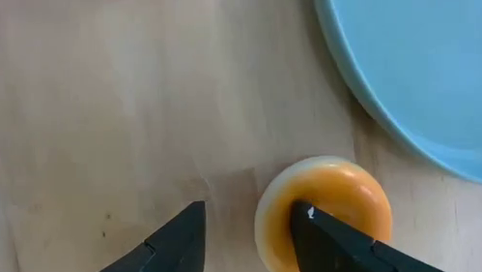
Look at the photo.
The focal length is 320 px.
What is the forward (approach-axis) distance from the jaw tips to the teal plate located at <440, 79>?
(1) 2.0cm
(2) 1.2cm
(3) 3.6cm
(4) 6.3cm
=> 3
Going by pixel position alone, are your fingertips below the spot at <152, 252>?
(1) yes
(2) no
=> 2
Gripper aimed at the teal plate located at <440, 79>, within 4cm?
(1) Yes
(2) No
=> 2
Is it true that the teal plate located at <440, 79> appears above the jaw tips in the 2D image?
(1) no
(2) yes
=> 2
